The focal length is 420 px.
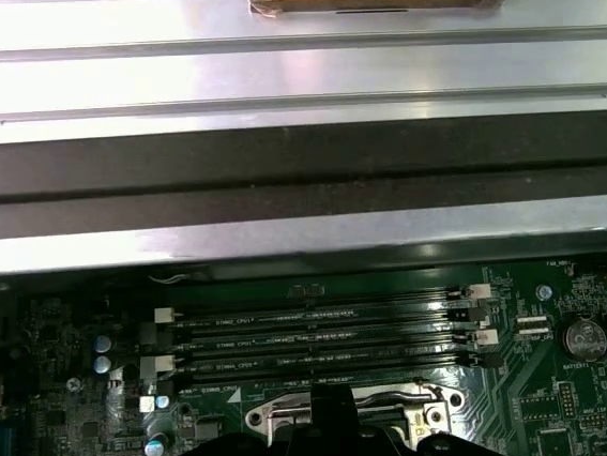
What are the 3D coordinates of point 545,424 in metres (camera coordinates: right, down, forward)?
(0.115, 0.093, 0.196)

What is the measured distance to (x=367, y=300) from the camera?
0.669 ft

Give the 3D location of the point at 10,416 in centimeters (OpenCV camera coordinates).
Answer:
(-13.1, 8.4, 18.6)

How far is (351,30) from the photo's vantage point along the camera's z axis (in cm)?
25.9

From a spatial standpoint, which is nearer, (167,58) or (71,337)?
(71,337)

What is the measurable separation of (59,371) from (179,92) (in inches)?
6.35

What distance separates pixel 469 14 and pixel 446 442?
0.255 meters

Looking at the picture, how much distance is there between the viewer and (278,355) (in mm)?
198

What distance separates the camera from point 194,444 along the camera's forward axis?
18.8 cm

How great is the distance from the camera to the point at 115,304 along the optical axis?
20.1cm

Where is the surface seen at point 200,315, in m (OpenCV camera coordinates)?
(-0.049, 0.041, 0.200)

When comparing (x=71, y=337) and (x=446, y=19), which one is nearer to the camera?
(x=71, y=337)

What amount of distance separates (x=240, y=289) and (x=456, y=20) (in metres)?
0.211

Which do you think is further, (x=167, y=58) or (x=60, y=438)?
(x=167, y=58)

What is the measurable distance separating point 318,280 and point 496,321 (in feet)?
0.295

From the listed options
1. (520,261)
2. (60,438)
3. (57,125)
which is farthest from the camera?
(57,125)

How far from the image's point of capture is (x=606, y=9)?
267 mm

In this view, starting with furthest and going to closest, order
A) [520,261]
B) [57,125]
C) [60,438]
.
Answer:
[57,125], [520,261], [60,438]

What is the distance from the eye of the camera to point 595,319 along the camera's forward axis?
0.206m

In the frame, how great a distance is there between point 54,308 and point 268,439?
0.388 feet

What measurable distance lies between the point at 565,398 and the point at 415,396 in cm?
7.4

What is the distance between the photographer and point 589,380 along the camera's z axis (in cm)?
20.1

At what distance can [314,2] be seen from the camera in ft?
0.828
